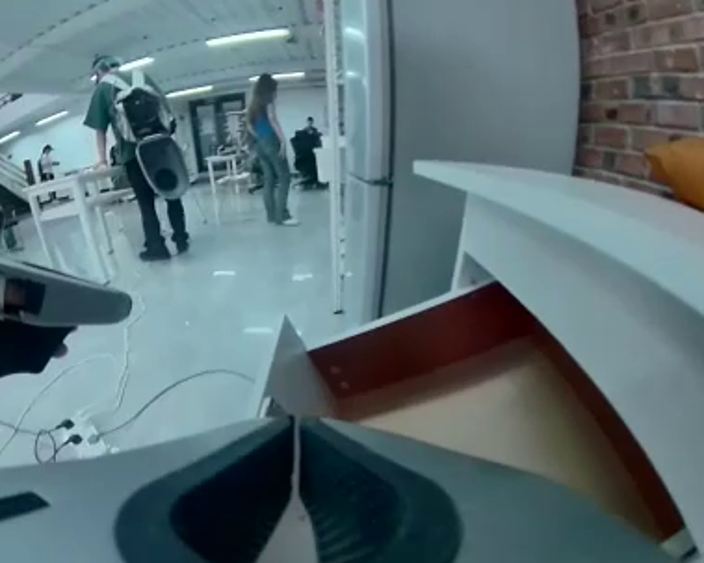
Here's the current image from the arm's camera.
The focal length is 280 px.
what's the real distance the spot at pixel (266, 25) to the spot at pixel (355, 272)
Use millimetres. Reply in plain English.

Measured point to point, the spot at pixel (266, 25) and the spot at pixel (355, 272) are 4352 mm apart.

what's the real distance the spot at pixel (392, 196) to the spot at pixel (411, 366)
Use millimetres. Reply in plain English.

Measured point to point, the spot at pixel (392, 196) and the spot at pixel (411, 366) are 386 mm apart.

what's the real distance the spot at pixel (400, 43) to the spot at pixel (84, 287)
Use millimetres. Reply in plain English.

Measured point to point, the spot at pixel (400, 43) and the spot at pixel (84, 287) are 641 mm apart.

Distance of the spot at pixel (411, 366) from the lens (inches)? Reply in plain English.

The estimated depth of the spot at pixel (411, 366) from the camera is 14.0 in.

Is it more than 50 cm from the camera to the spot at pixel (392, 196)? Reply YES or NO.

YES

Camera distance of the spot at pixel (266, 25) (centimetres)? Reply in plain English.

Looking through the camera, the spot at pixel (266, 25) is about 301.7 cm away.

